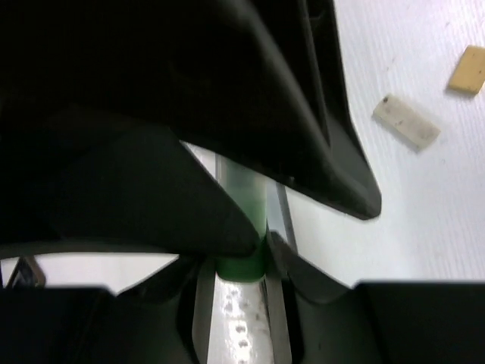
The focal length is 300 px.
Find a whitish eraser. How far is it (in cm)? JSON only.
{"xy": [406, 121], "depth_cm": 25.4}
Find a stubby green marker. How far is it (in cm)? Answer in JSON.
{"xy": [254, 202], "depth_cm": 13.4}
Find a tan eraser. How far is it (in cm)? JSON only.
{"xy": [467, 69], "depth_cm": 23.4}
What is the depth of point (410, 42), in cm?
25.5
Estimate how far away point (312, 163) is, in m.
0.06
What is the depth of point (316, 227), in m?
0.30
